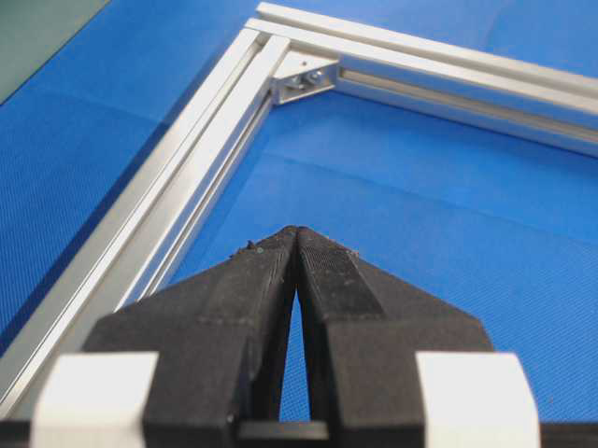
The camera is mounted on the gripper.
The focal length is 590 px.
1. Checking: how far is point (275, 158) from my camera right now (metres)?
roughly 0.32 m
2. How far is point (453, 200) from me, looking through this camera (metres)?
roughly 0.30 m
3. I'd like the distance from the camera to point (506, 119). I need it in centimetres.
roughly 32 cm
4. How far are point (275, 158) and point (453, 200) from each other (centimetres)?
roughly 9 cm
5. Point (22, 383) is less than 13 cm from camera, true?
no
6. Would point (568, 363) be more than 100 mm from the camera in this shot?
yes
